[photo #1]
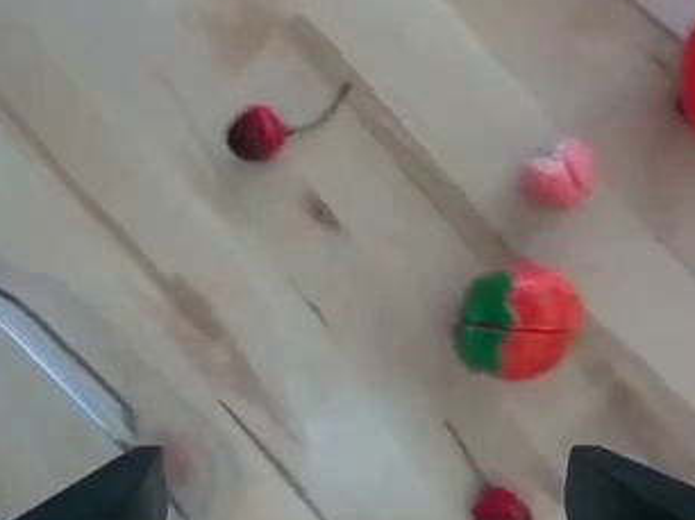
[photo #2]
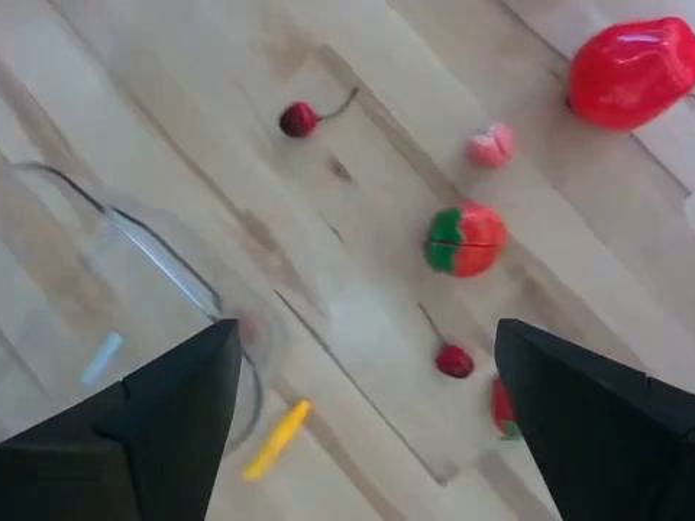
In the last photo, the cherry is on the right.
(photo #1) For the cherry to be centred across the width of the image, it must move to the left.
